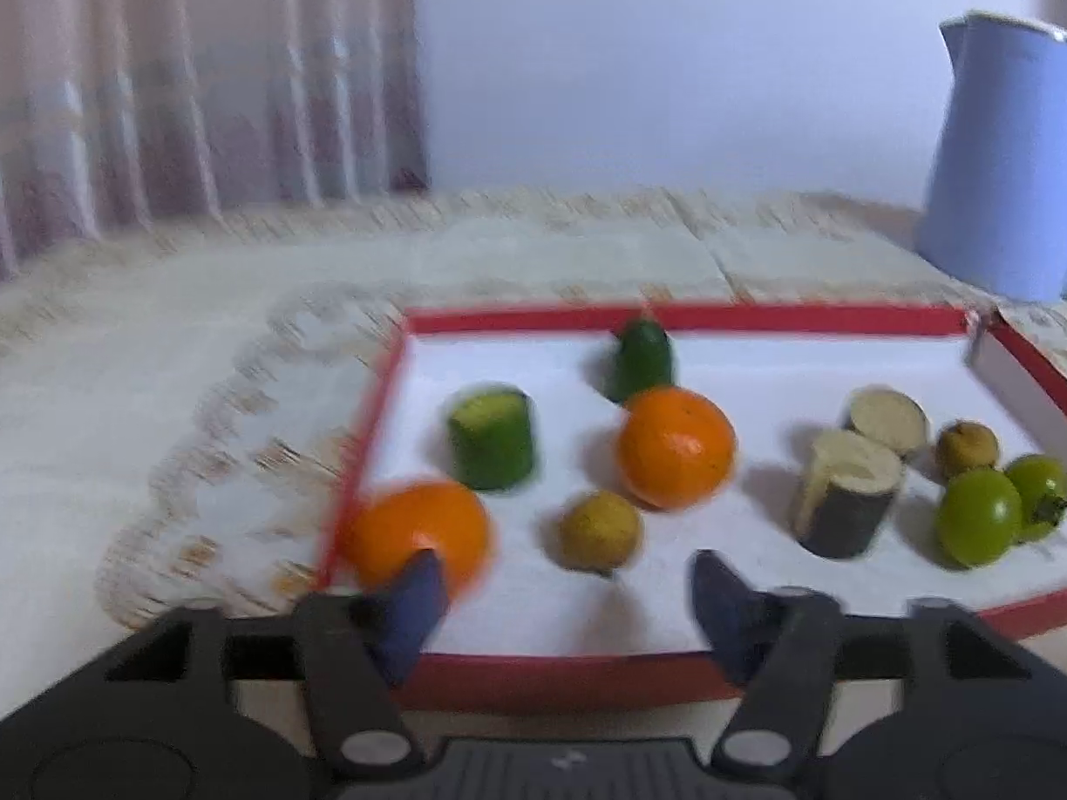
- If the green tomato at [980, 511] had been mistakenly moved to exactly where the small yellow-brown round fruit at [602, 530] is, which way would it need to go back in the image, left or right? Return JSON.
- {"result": "right"}
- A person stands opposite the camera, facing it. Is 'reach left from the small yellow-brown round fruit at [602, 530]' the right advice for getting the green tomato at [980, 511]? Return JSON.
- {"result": "yes"}
